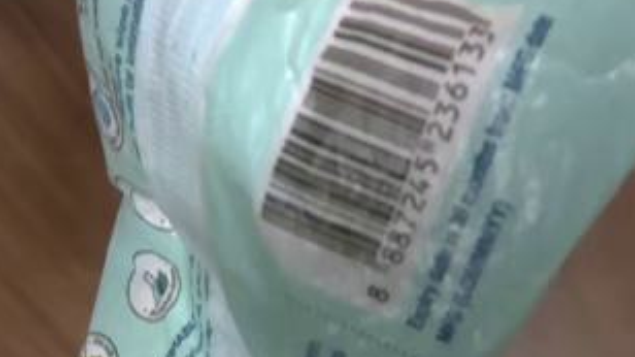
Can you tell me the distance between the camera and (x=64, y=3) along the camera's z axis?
0.140m

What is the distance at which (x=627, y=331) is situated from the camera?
16.8 centimetres

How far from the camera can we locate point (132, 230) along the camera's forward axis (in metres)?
0.145

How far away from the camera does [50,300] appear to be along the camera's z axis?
160mm

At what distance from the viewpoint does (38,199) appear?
0.500 feet

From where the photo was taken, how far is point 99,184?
5.98 inches
